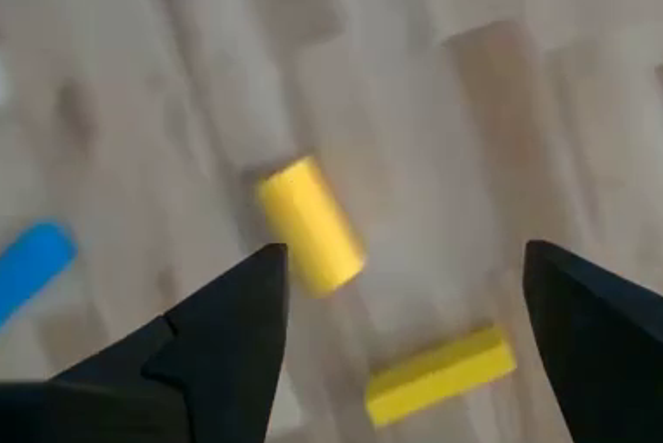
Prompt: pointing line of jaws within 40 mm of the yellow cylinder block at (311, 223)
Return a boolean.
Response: false

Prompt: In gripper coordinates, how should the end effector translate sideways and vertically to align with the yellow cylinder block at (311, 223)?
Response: left by 33 mm, down by 64 mm

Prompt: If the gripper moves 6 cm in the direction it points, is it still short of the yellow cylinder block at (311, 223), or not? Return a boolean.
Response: true

